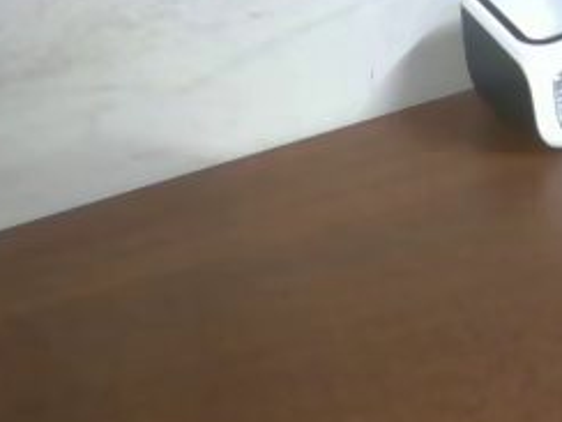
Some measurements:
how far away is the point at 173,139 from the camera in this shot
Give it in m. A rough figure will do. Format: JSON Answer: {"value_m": 0.63}
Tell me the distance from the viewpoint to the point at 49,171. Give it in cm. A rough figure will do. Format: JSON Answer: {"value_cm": 62}
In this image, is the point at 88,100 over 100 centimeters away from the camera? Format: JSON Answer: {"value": false}
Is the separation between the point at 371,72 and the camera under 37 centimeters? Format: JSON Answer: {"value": false}
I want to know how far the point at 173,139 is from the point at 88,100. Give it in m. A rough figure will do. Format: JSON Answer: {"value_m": 0.08}
